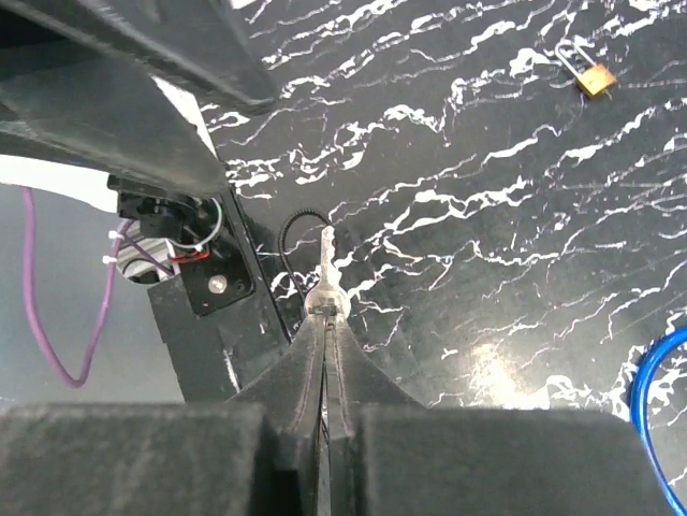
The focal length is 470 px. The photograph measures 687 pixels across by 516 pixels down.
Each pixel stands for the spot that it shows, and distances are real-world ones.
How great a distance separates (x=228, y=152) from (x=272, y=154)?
54mm

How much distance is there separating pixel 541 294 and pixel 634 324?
82mm

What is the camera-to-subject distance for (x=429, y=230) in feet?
1.549

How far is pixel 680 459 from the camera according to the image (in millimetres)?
381

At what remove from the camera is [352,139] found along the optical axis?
20.40 inches

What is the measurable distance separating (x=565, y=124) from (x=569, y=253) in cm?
14.0

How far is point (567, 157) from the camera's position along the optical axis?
1.556ft

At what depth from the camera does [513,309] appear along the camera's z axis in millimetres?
436

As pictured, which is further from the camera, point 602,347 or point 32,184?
point 602,347

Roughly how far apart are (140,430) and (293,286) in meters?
0.444

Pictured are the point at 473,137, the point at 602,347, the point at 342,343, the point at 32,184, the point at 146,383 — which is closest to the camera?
the point at 342,343

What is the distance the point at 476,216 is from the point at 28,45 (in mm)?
398

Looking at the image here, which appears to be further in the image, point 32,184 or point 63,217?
point 63,217

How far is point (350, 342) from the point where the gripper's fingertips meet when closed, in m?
0.035

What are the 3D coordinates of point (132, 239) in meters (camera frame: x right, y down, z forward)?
(-0.236, -0.021, 0.513)

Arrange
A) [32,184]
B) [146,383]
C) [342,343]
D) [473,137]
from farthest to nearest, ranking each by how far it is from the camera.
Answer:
1. [473,137]
2. [146,383]
3. [32,184]
4. [342,343]

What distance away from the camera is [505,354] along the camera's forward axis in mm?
426

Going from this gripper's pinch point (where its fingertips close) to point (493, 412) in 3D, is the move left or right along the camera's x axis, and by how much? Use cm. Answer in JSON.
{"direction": "right", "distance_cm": 1.7}

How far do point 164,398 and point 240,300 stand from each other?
123 millimetres

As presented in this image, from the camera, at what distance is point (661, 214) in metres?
0.443

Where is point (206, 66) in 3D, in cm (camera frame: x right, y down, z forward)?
(-3.6, -5.0, 12.1)

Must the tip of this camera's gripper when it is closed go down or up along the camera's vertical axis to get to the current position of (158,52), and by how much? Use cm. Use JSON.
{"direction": "up", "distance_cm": 7.2}

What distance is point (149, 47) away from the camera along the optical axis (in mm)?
114

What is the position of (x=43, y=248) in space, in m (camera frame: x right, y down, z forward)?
(-0.354, -0.011, 0.535)

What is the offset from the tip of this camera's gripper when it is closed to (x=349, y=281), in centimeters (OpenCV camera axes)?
(1.1, 0.3, 31.9)

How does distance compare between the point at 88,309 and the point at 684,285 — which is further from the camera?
the point at 88,309

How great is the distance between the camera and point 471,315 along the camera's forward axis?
440 millimetres
